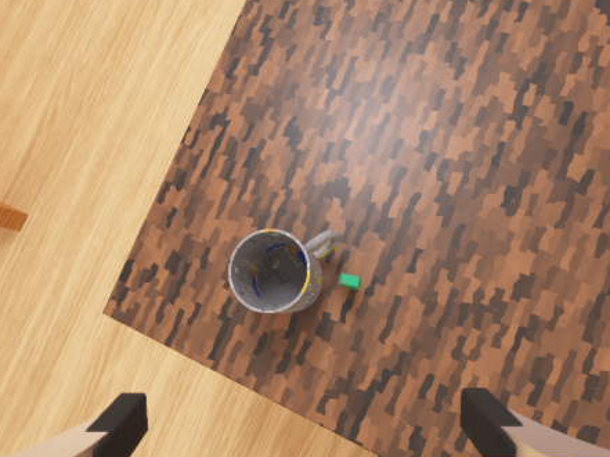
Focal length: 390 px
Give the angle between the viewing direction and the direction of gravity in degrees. 16
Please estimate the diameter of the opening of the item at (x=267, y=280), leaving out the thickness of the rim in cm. 8
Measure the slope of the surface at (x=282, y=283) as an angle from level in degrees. 0
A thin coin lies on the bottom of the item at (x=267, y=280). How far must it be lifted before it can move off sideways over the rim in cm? 9
